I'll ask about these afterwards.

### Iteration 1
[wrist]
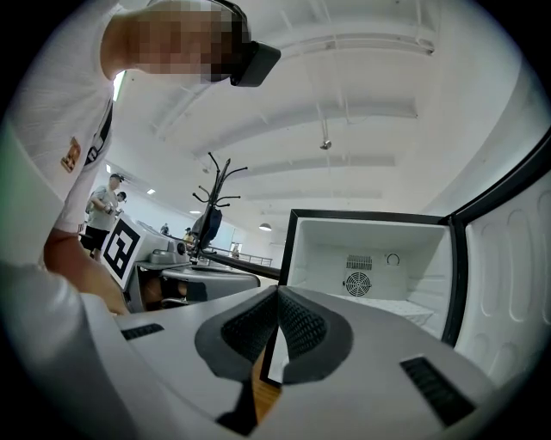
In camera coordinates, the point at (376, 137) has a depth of 2.48 metres.
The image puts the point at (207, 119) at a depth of 2.92 metres.

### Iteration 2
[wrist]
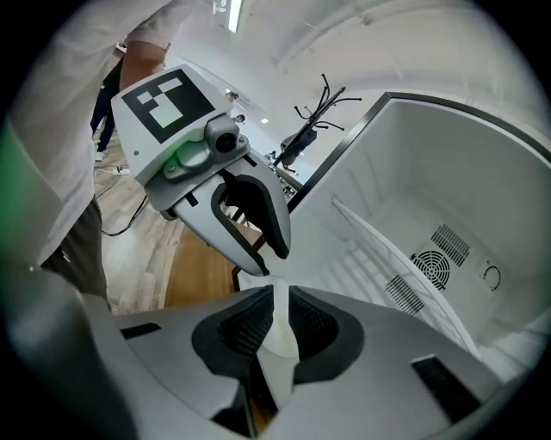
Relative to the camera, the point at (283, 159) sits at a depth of 0.82 metres.
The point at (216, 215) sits 0.12 metres from the camera.
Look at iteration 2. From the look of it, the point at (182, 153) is 0.10 metres from the camera.
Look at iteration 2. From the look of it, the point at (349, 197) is 0.21 metres from the camera.
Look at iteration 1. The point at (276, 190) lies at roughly 5.57 metres from the camera.
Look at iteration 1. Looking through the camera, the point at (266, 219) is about 7.43 metres away.
